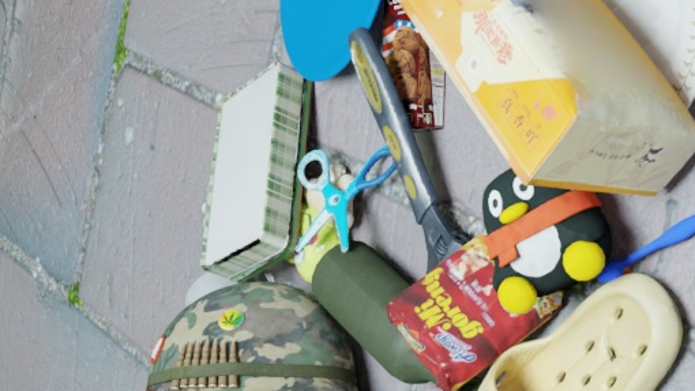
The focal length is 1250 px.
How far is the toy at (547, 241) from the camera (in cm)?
95.6
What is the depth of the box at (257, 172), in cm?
125.0
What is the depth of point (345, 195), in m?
1.16
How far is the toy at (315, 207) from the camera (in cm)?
122.0
